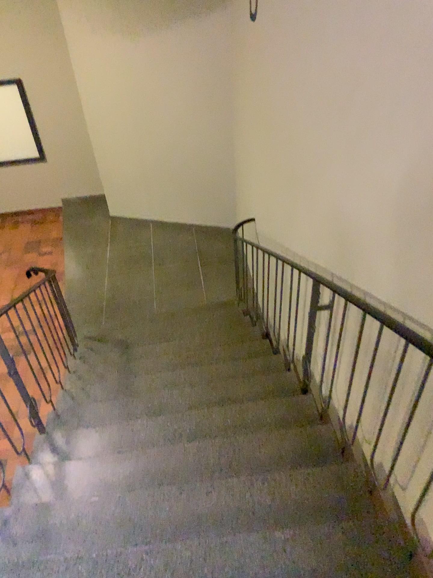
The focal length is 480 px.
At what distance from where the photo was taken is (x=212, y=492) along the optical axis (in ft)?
6.84

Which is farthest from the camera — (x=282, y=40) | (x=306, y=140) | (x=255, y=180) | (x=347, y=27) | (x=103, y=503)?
(x=255, y=180)

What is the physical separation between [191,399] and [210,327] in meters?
1.41

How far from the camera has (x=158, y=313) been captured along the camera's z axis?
4906 millimetres

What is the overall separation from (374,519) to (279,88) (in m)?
2.54

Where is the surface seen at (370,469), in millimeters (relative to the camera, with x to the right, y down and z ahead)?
(694, 839, 2154)

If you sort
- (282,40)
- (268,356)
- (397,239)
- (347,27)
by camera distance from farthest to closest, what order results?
1. (268,356)
2. (282,40)
3. (347,27)
4. (397,239)

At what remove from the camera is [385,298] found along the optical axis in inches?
74.0

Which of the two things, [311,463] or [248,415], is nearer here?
[311,463]

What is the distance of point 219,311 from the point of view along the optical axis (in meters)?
4.77

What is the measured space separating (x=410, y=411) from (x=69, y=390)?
7.76 ft

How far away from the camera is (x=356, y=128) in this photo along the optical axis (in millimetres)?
1951

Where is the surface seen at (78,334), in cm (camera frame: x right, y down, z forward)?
(-131, 49, 460)

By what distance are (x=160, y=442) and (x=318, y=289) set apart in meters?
1.20

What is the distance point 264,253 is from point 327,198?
1.30 m

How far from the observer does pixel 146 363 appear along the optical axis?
3.71m

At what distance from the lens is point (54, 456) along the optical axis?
2.49 m

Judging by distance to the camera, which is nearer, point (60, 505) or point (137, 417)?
point (60, 505)

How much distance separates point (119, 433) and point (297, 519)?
1.20 meters

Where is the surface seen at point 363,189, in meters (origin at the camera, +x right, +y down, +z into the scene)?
(0.61, -0.38, 1.97)

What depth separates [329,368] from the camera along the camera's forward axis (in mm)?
2797

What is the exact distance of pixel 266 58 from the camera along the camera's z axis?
11.1ft

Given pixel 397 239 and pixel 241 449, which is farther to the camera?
pixel 241 449
